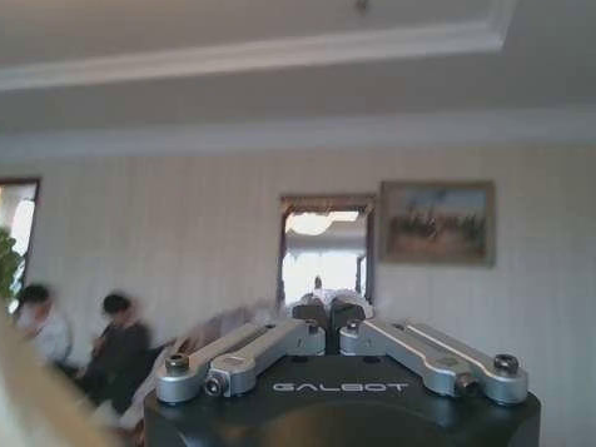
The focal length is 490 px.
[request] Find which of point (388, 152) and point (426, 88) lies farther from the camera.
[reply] point (388, 152)
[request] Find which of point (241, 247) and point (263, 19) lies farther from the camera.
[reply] point (241, 247)
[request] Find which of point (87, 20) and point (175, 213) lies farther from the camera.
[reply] point (175, 213)
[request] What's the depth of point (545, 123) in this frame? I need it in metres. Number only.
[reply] 3.46
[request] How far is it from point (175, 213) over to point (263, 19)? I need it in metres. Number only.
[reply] 1.96
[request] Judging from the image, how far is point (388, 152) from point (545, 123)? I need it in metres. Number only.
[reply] 1.13
